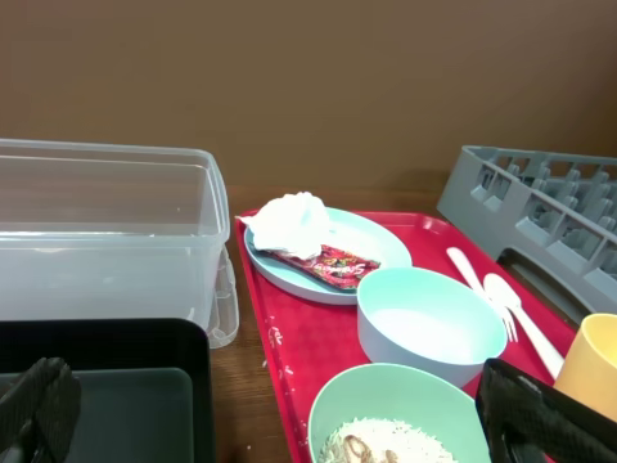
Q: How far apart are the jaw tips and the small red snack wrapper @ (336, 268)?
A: 13.2 inches
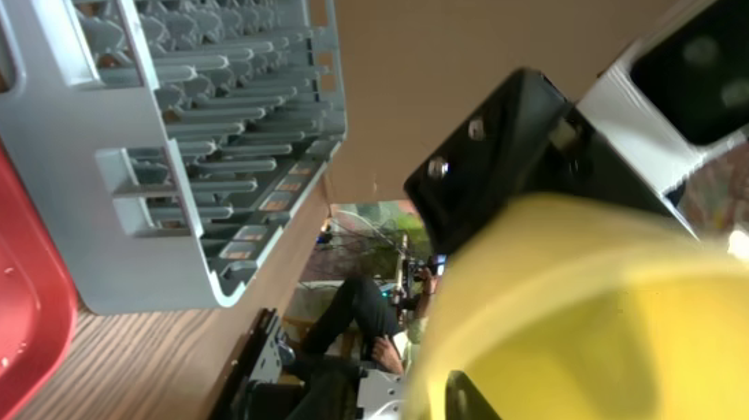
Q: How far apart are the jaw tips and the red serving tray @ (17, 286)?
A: 11.2 inches
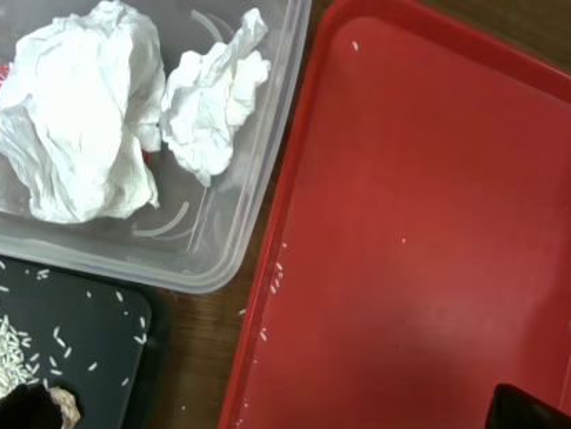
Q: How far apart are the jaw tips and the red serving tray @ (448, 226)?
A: 11.0 inches
